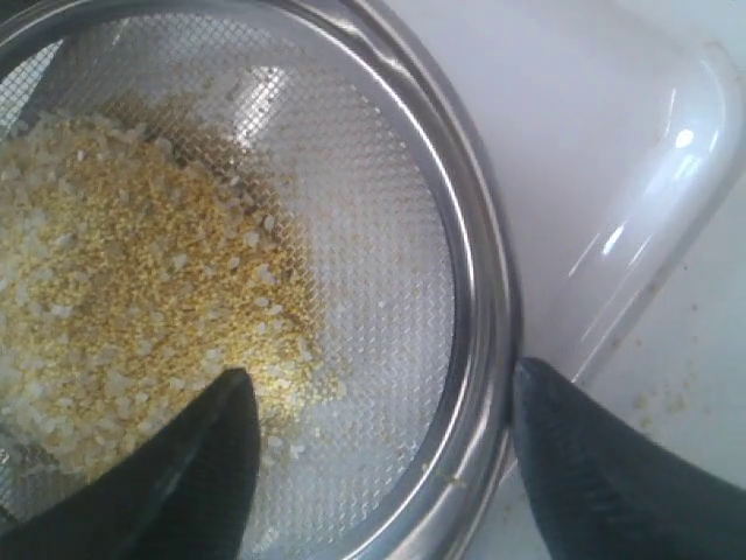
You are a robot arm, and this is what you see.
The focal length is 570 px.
In the image from the wrist camera, what shift lines the gripper up on the sieve near (x=324, y=90)? Report lengths in millimetres. Count right and up as positive.
(-15, 60)
Checking: how far is the sieve near (x=324, y=90) from my camera right now? Report lengths in millimetres.
174
